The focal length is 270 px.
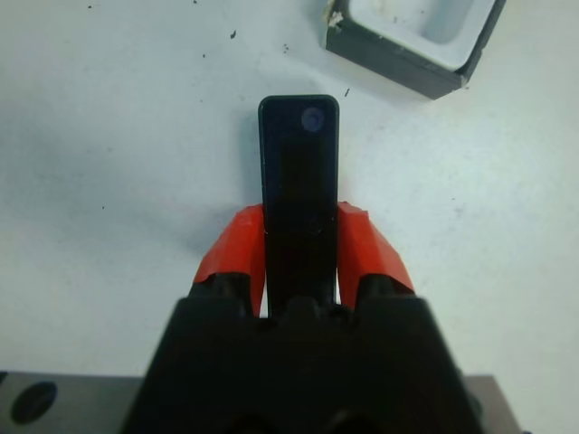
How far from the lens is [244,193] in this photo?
0.114 m

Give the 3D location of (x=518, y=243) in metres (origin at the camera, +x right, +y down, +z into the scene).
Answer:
(0.101, 0.004, 0.123)

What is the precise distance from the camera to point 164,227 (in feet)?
0.382

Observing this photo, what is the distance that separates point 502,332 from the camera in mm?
134

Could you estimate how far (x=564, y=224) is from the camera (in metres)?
0.121

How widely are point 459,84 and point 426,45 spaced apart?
16mm

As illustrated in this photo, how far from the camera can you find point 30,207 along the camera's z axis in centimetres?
11.3

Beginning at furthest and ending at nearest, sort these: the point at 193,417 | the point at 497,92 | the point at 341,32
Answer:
the point at 497,92 → the point at 341,32 → the point at 193,417

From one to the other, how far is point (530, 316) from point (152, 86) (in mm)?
199

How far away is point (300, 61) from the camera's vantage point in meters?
0.103

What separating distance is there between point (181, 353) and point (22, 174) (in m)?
0.120

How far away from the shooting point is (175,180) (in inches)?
4.40

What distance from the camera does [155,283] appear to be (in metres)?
0.122

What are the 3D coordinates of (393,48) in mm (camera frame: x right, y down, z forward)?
(30, -59, 85)

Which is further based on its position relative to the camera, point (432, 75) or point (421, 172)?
point (421, 172)

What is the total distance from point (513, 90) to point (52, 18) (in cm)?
18.1

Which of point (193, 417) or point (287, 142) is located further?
point (287, 142)

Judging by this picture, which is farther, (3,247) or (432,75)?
(3,247)

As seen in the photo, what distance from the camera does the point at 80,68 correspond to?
101 mm

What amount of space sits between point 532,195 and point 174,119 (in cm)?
15.5

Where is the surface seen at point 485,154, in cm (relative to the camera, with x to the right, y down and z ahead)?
(7.9, -3.4, 11.3)

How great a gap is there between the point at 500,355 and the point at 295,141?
14.8 centimetres

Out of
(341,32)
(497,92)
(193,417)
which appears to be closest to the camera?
(193,417)
